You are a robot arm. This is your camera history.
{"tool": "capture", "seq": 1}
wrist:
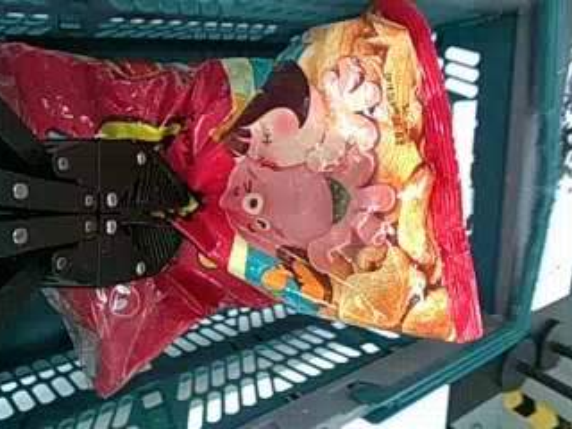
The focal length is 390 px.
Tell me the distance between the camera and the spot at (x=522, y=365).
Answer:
2.06 m from the camera.
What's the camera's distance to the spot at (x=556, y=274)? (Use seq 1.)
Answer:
It's about 2.16 m away.
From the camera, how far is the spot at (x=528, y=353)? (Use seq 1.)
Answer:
Maybe 2.09 m.
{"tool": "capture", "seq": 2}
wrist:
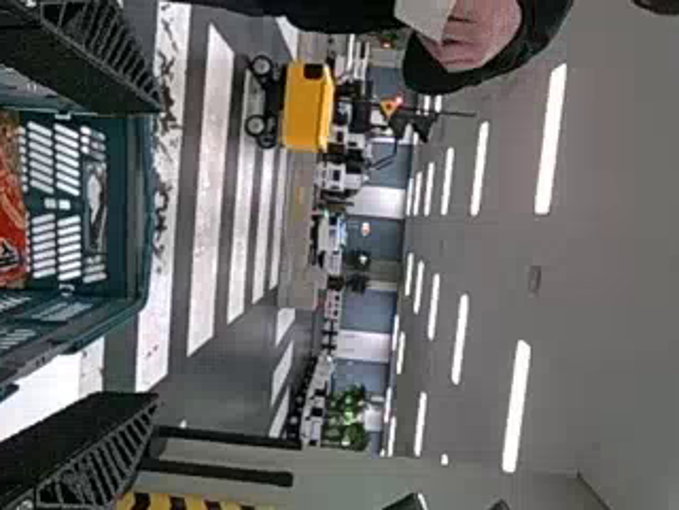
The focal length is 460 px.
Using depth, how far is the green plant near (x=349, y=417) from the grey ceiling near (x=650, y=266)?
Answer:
Straight line: 8.93 m.
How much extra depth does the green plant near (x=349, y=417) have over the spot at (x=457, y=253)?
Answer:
3.19 m behind.
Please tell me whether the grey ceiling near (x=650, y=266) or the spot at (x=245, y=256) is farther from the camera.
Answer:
That's the spot at (x=245, y=256).
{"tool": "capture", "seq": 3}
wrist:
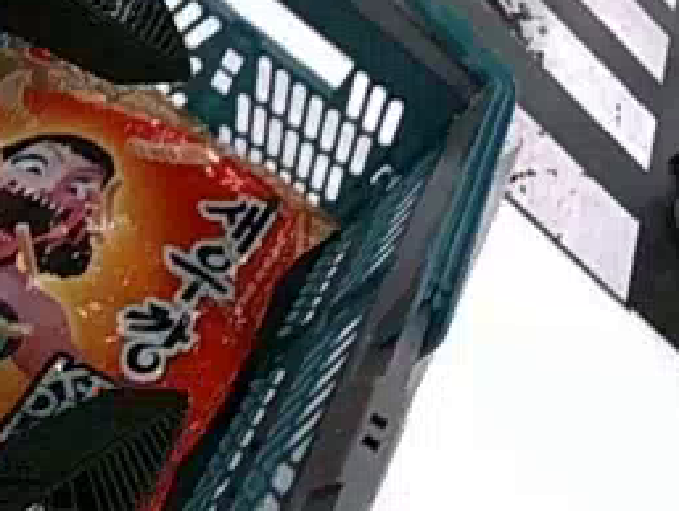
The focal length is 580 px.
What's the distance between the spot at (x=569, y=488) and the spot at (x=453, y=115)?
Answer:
That's roughly 0.26 m.
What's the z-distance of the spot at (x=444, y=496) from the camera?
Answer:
I'd say 0.31 m.
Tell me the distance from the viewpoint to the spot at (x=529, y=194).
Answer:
1.72 m or so.
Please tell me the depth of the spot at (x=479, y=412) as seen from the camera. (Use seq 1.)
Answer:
I'd say 2.07 m.
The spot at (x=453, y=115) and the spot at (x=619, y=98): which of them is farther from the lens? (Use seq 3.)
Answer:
The spot at (x=619, y=98), I'd say.
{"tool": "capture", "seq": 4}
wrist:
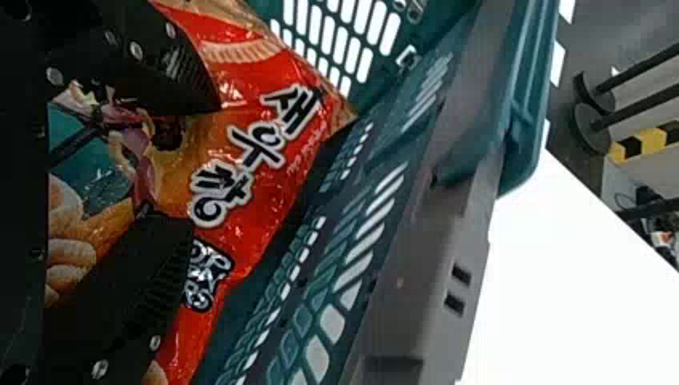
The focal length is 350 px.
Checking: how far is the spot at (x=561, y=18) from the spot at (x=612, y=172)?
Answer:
I get 1.07 m.
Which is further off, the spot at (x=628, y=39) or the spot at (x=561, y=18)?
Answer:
The spot at (x=628, y=39) sits farther back.
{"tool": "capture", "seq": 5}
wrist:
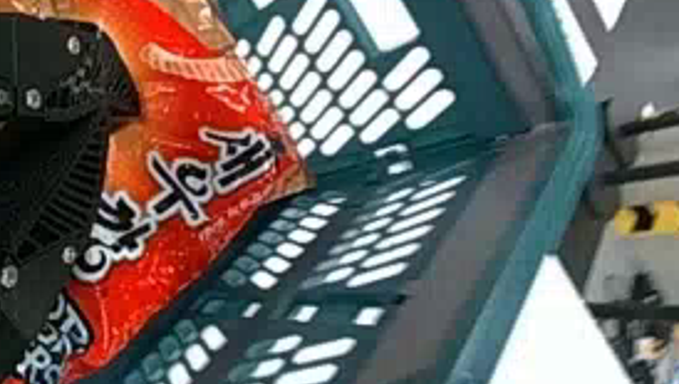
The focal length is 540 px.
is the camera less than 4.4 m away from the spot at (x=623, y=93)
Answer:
yes
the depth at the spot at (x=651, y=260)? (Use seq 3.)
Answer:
That's 1.93 m.
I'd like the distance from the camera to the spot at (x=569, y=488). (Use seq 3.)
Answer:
Depth: 0.35 m.
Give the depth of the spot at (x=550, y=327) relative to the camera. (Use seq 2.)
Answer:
The camera is 3.65 m from the spot at (x=550, y=327).
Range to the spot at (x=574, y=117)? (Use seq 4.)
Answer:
That's 1.93 m.
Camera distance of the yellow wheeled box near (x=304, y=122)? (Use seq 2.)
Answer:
Maybe 4.12 m.
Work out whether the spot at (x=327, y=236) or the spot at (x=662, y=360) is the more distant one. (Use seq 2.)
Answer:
The spot at (x=327, y=236) is the farther one.
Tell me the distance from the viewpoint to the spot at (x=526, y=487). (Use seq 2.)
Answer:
Looks like 2.82 m.
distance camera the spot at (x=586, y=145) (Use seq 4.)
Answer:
1.91 m, roughly.
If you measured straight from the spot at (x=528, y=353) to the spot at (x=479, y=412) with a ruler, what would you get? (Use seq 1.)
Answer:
That's roughly 0.43 m.
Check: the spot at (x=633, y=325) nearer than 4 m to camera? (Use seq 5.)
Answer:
yes
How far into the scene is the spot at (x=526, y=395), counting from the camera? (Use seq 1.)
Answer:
Its depth is about 2.10 m.
